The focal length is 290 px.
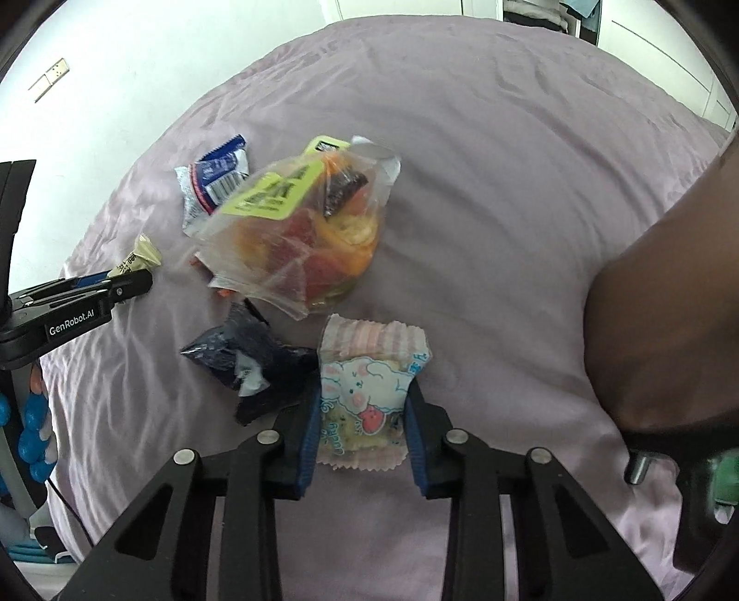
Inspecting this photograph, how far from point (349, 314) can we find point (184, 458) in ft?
0.359

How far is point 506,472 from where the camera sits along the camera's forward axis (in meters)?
0.062

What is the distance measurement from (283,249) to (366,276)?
5.8cm

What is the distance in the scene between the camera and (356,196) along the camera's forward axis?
0.137 metres

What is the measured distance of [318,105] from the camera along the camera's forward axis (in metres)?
0.262

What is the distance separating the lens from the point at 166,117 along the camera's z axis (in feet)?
2.397

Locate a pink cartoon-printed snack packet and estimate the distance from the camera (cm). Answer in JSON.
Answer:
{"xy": [370, 389], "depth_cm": 10.3}

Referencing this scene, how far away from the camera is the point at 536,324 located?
0.434 feet

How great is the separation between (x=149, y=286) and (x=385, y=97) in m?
0.293

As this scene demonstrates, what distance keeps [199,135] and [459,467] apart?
1.548 feet

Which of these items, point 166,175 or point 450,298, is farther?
point 166,175

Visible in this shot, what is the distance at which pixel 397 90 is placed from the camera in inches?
9.80

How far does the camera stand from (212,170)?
0.198m

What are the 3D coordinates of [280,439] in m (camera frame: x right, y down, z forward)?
(-0.024, 0.038, 0.073)

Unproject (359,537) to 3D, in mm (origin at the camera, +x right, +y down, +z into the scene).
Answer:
(-2, 111, 105)

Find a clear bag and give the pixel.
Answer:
(304, 231)

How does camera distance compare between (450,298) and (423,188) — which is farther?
(423,188)

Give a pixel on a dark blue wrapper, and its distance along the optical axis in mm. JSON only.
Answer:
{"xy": [244, 364], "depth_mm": 119}

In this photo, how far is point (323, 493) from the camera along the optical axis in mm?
117

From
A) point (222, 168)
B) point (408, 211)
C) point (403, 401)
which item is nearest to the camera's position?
point (403, 401)
